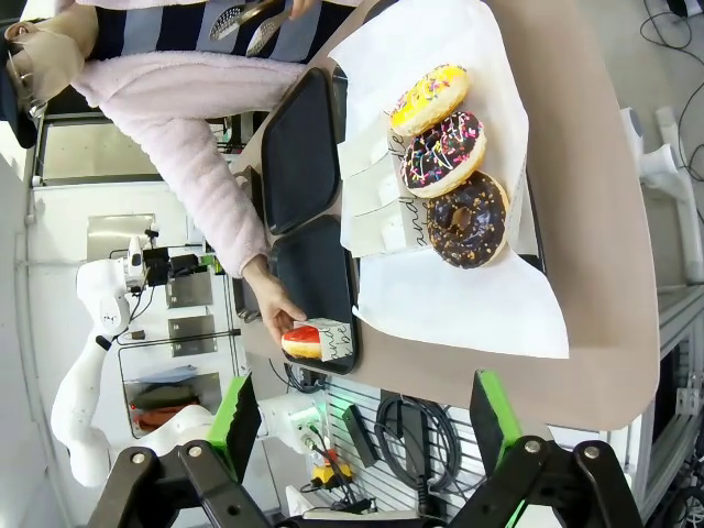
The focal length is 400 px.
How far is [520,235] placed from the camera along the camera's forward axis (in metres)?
0.322

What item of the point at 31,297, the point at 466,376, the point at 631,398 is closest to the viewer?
the point at 631,398

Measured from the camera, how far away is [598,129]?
0.862ft

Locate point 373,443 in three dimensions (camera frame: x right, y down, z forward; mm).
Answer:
(49, 405, 880)

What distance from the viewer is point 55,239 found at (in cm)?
309.0

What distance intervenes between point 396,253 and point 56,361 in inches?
155.26

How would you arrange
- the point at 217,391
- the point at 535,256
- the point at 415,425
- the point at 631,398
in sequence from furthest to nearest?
the point at 217,391
the point at 415,425
the point at 535,256
the point at 631,398

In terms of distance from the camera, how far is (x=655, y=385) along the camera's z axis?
9.24 inches

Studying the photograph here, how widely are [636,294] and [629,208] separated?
66mm

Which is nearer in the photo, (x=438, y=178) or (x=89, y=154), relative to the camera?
(x=438, y=178)

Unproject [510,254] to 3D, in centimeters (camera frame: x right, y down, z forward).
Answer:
(14.1, -1.5, 33.7)

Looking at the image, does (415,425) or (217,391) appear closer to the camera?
(415,425)

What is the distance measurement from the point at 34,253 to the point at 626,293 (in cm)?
423.7

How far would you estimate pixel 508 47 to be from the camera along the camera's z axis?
325mm

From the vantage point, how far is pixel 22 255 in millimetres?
2742

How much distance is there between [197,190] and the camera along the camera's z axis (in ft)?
2.462

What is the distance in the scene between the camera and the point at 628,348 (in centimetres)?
25.6

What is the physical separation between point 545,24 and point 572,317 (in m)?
0.265

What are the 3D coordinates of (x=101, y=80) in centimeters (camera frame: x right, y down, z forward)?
(-48.8, -37.1, 60.2)

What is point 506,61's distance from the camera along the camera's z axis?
290mm

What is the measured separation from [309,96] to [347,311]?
15.92 inches

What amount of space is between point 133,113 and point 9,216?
3.115 meters

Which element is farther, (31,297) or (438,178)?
(31,297)
